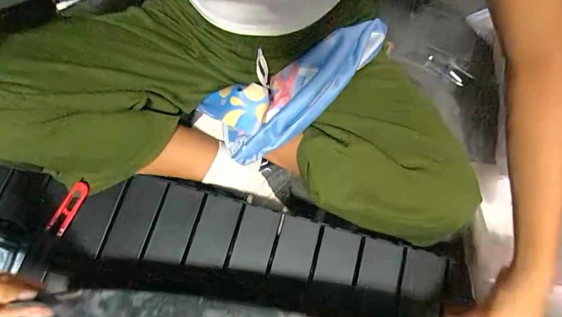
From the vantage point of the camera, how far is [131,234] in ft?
1.541

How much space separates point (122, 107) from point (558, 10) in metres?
0.499

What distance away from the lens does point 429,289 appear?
0.443m

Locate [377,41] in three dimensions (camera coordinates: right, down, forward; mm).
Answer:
(138, -167, 474)

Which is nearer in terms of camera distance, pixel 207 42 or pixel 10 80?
pixel 10 80

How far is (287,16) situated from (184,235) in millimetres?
329

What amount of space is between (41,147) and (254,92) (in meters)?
0.283

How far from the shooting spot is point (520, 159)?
348 mm

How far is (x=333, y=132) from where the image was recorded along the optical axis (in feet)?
1.502

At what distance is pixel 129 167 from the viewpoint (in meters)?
0.472

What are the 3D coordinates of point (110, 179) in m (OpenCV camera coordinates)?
(-0.247, 0.031, 0.480)

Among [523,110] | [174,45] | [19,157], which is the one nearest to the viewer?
[523,110]

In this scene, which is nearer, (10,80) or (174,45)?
(10,80)

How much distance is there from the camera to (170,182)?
49.1 centimetres

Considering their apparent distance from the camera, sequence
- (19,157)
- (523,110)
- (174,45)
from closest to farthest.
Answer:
(523,110) < (19,157) < (174,45)

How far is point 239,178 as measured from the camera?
0.536m

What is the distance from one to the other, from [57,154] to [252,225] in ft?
0.888

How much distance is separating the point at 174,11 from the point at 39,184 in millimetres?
347

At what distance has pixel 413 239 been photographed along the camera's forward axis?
1.480ft

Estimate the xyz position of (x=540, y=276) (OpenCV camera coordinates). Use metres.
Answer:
(0.256, 0.116, 0.326)

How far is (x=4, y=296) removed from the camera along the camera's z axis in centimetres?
34.5

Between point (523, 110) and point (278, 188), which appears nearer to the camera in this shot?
point (523, 110)

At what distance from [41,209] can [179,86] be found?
29.9 centimetres
